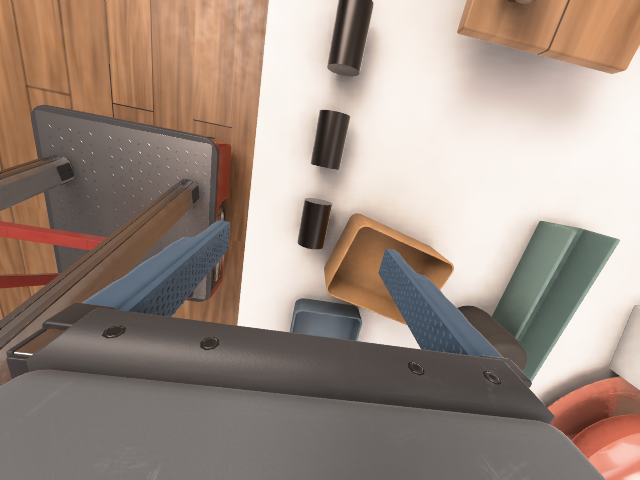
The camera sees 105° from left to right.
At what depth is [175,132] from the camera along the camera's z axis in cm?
74.6

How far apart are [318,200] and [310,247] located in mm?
55

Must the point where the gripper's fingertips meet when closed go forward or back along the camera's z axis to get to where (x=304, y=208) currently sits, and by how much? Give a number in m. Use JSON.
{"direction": "forward", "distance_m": 0.065}

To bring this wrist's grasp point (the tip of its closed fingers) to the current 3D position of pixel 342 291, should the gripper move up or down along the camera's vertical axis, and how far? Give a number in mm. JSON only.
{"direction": "down", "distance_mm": 54}

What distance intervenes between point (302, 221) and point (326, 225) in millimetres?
27

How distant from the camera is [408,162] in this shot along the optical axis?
11.20 inches

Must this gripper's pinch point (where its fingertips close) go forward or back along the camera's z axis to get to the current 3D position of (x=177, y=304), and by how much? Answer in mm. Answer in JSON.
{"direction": "back", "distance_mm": 83}

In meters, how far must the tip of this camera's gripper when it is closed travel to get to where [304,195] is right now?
0.105

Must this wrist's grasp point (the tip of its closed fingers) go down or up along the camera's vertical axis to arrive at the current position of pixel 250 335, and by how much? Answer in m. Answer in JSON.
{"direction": "down", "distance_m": 0.020}

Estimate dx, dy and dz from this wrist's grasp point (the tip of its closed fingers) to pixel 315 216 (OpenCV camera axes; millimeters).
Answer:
(5, -33, 60)

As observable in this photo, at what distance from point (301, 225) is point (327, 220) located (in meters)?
0.030

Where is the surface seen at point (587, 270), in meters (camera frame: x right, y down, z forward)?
(0.324, 0.037, 0.300)

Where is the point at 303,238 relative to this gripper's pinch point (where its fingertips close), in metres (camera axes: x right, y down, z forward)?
(-0.008, -0.009, 0.071)

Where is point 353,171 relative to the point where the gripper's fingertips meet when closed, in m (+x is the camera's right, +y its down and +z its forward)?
(0.049, -0.086, 0.078)

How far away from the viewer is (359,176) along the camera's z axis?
28.8 cm

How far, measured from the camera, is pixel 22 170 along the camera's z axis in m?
0.641

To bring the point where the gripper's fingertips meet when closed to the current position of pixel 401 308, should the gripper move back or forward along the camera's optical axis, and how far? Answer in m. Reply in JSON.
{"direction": "back", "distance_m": 0.046}

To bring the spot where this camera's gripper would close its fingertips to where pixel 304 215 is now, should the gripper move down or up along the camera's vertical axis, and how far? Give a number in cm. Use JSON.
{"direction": "up", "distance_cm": 3.4}

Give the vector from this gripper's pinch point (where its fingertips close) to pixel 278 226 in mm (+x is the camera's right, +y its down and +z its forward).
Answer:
(-41, -24, 97)

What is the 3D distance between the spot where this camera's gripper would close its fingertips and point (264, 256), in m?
0.126
